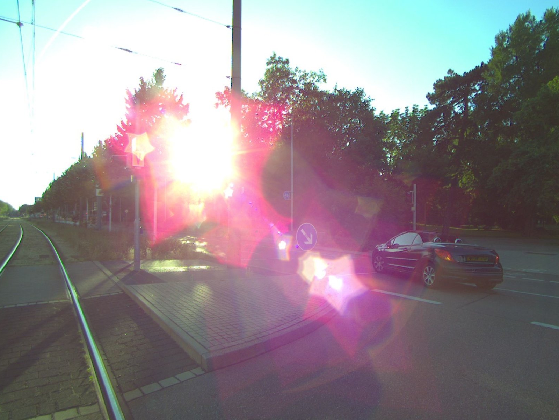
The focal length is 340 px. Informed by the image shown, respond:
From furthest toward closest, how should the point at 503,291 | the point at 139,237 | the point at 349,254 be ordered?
1. the point at 139,237
2. the point at 349,254
3. the point at 503,291

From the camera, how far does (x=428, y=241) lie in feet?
30.6

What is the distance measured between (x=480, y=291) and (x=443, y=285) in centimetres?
88

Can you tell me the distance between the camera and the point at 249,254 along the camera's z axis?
1510 cm

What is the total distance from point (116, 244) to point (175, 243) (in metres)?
2.55

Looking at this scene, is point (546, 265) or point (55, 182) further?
point (55, 182)

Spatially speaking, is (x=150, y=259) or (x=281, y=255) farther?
(x=281, y=255)

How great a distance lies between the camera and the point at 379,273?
415 inches

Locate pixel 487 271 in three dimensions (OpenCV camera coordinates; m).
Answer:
(4.57, 1.30, 7.84)

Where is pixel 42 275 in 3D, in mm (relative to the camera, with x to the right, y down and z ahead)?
(-5741, 1526, 8024)

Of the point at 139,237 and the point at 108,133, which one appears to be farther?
the point at 108,133

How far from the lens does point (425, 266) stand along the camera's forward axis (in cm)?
854

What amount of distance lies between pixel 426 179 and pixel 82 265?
34.7m

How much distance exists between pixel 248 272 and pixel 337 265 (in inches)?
184

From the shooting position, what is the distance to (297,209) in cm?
2702

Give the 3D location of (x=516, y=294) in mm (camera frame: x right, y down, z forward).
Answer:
(5291, 1806, 7972)

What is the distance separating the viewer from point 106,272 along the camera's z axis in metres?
8.46

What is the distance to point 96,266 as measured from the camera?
939 cm

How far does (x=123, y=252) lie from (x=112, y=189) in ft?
37.5

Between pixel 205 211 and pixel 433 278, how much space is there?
36.7m

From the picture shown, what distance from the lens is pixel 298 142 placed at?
112 ft

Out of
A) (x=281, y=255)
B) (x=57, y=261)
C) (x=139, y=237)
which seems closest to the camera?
(x=57, y=261)

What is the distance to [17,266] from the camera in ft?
30.1
